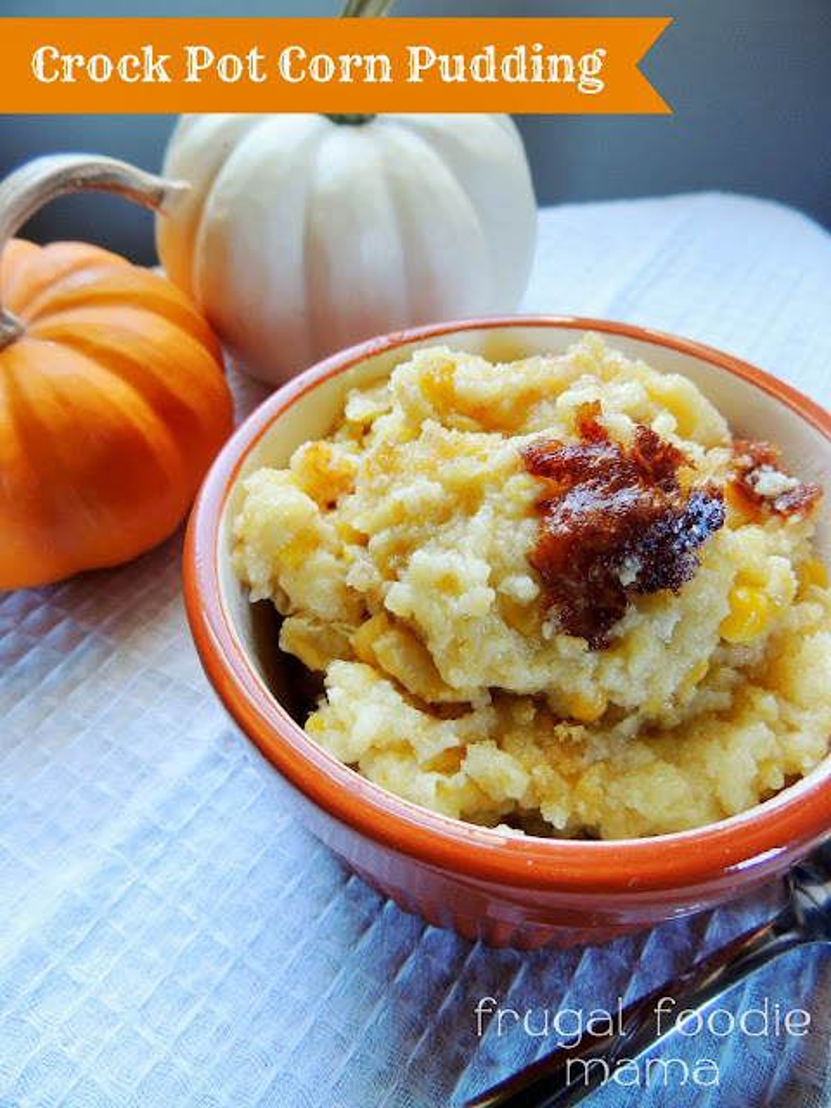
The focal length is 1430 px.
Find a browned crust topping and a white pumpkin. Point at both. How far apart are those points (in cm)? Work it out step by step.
Browned crust topping: pixel (613, 523), depth ≈ 22.1 cm
White pumpkin: pixel (343, 225), depth ≈ 31.4 cm
Offset across the image ≈ 8.2 cm
Depth offset = 31.4 - 22.1 = 9.3 cm
Total distance = sqrt(offset across the image^2 + depth offset^2) = sqrt(8.2^2 + 9.3^2) = 12.4 cm
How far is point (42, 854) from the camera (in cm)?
26.2
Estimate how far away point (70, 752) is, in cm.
27.6
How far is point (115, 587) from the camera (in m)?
0.309
